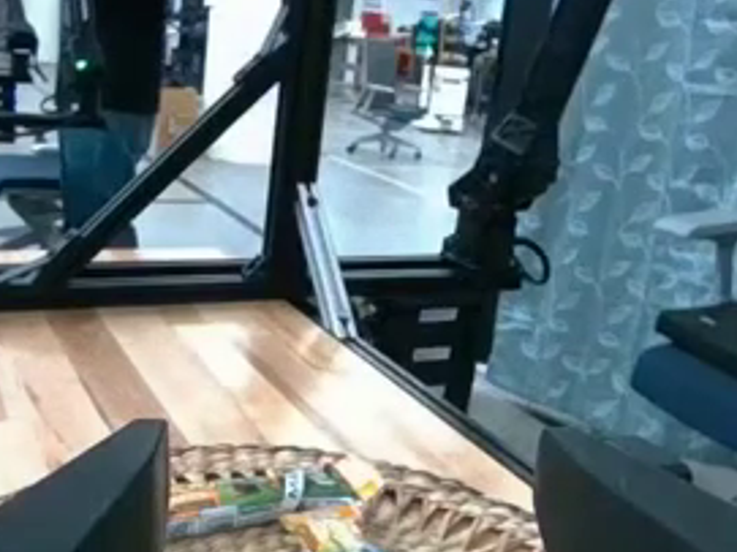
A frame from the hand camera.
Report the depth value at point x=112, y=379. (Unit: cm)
About 63.0 centimeters
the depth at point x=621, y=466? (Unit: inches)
About 3.7 inches
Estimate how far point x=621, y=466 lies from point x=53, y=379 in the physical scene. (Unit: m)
About 0.582 meters
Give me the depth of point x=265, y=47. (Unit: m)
About 0.829 meters
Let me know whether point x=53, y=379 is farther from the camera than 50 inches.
No
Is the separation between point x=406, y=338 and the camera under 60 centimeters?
No
